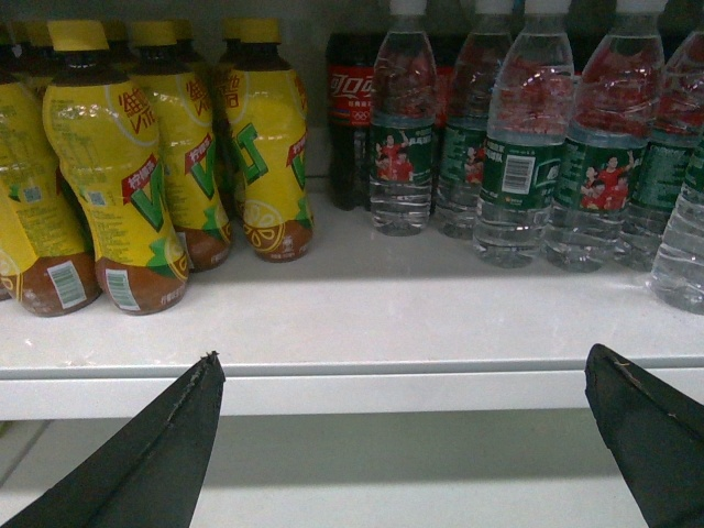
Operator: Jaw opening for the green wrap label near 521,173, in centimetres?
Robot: About 6.0 centimetres
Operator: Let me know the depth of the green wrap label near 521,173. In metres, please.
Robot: About 0.367 metres
